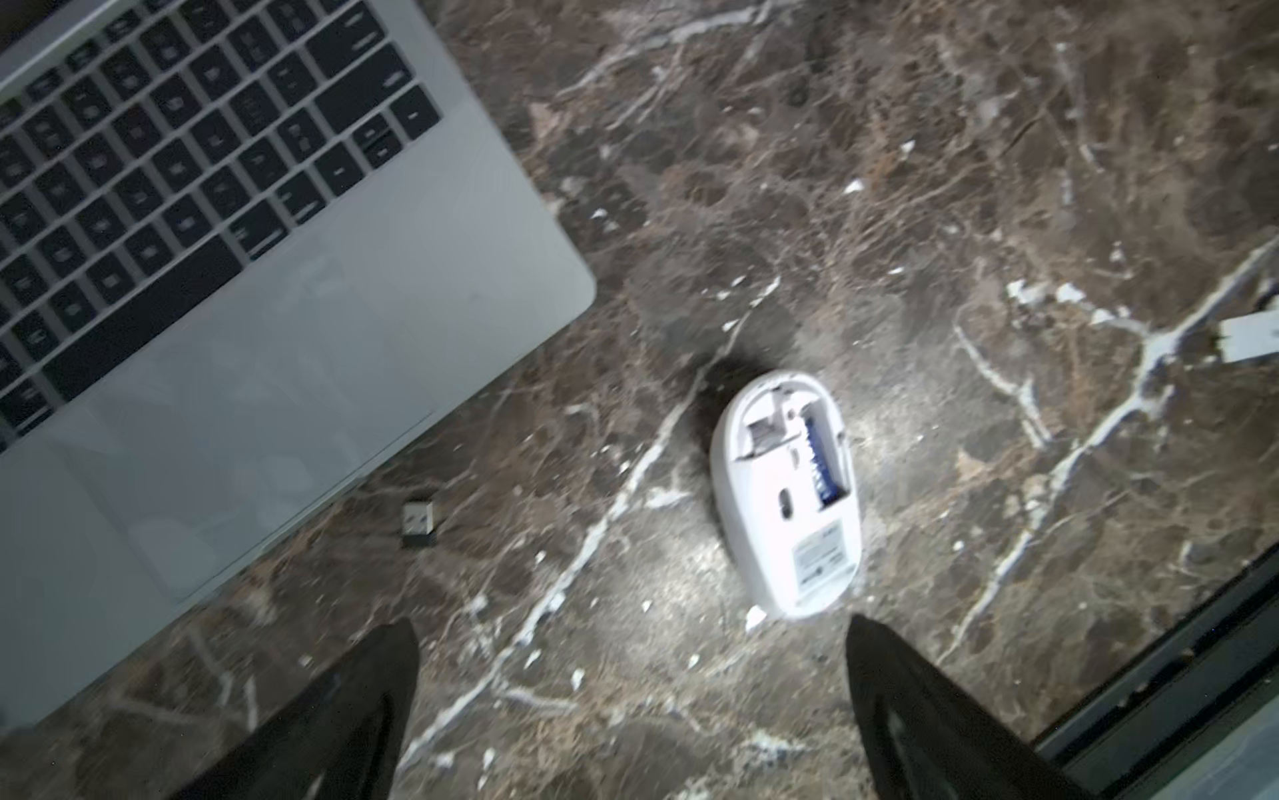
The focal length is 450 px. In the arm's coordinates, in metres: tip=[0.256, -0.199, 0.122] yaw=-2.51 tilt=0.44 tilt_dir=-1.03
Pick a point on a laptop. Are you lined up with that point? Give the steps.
Laptop: at (242, 333)
Going straight down, the gripper lands at: (618, 499)
Gap right in the picture ~ -0.154 m
Gap up in the picture ~ 0.069 m
Picture right, in the arm's axes = (cos(yaw), sin(yaw)) = (cos(-2.51), sin(-2.51)) = (-0.807, -0.590)
Picture up, in the arm's axes = (-sin(yaw), cos(yaw)) = (0.590, -0.807)
Move = gap right * picture right + gap up * picture up = -0.154 * (-0.807, -0.590) + 0.069 * (0.590, -0.807) = (0.165, 0.035) m
Target = tip + move = (0.256, -0.199) + (0.165, 0.035) = (0.421, -0.164) m
Length of the move = sqrt(0.165**2 + 0.035**2) = 0.169 m
Lined up (within 0.02 m)? 0.169 >= 0.02, so no
